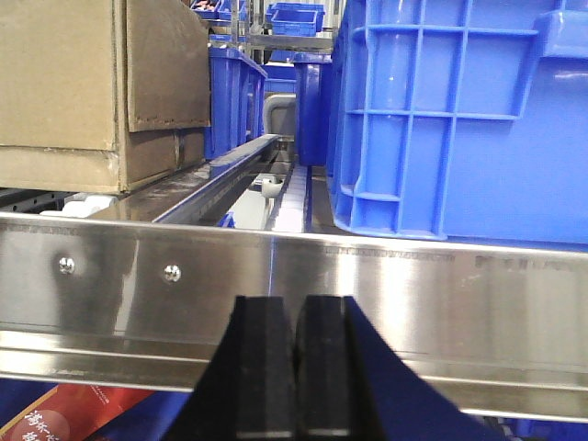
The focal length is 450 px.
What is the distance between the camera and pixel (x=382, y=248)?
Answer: About 0.244 m.
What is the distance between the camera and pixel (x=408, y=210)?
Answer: About 0.296 m.
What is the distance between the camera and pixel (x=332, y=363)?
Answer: About 0.087 m.
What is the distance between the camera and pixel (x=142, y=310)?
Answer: About 0.248 m.
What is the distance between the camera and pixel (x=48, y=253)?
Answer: About 0.247 m.
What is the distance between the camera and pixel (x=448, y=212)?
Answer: About 0.291 m.
